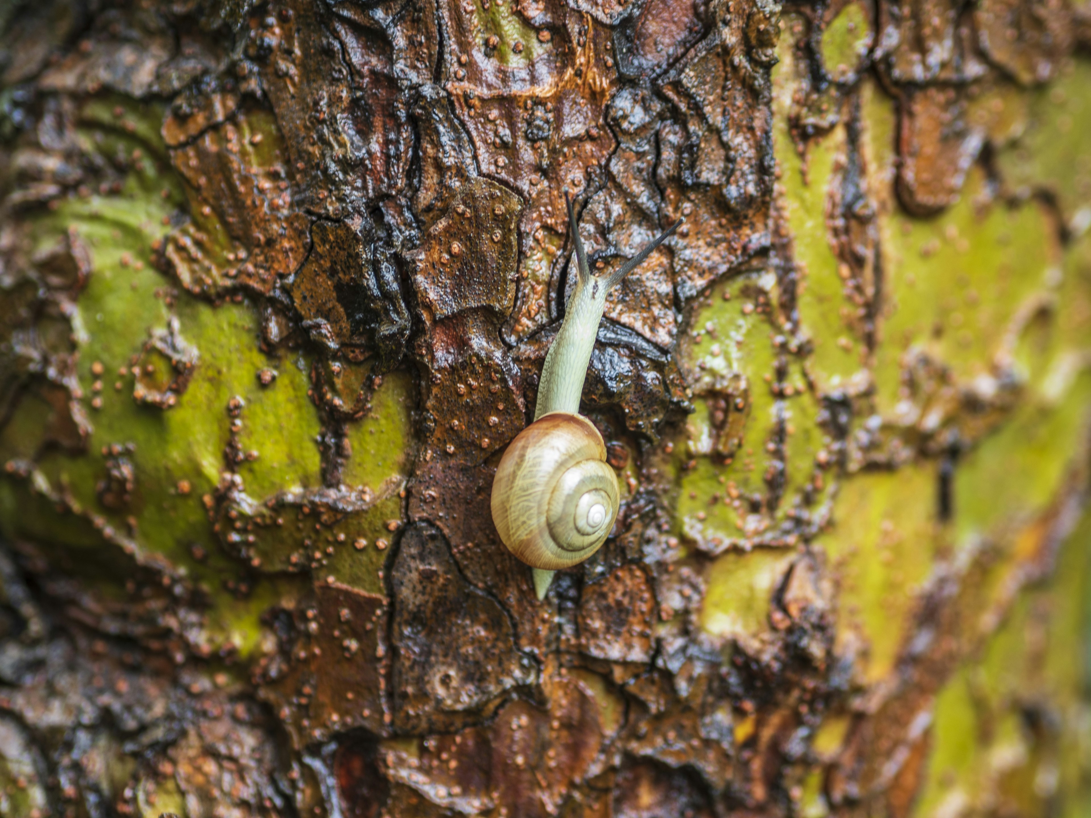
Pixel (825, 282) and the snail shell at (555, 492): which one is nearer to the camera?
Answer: The snail shell at (555, 492)
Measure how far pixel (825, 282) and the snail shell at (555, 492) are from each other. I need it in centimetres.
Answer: About 5.0 centimeters
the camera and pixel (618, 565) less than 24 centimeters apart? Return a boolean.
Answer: True
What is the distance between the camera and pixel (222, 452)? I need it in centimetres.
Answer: About 12.5 centimeters
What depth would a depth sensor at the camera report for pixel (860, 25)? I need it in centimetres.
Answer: About 12.7 centimeters
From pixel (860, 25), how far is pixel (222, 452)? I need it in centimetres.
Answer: About 9.9 centimeters
